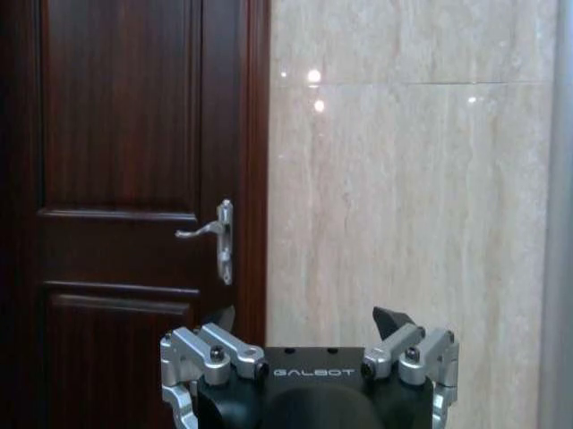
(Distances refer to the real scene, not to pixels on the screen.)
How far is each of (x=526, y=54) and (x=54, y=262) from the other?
1.099 metres

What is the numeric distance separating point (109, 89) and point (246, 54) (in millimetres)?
397

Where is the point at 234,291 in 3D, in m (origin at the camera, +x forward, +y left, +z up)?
(0.686, 0.133, -0.131)

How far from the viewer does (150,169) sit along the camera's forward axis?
0.707 metres

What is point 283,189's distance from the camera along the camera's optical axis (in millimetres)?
570

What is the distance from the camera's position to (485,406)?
1.792 ft

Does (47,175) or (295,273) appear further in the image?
(47,175)

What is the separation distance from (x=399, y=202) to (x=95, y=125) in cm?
73.2

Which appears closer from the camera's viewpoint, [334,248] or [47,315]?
[334,248]

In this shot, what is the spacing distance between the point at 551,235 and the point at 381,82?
1.195 ft

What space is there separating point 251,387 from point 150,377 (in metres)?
0.732

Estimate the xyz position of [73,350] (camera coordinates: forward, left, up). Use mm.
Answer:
(745, 561, -259)

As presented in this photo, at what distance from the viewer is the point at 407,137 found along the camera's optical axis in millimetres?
543

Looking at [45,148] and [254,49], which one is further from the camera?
[45,148]

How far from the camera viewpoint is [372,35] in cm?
54.4

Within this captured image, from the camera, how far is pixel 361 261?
55.9 centimetres

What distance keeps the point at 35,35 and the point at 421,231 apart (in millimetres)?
985

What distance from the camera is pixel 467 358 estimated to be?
1.793ft

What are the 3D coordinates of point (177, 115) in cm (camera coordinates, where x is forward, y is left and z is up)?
(69.5, 27.0, 18.4)

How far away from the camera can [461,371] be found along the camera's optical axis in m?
0.550

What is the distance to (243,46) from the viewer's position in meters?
0.559
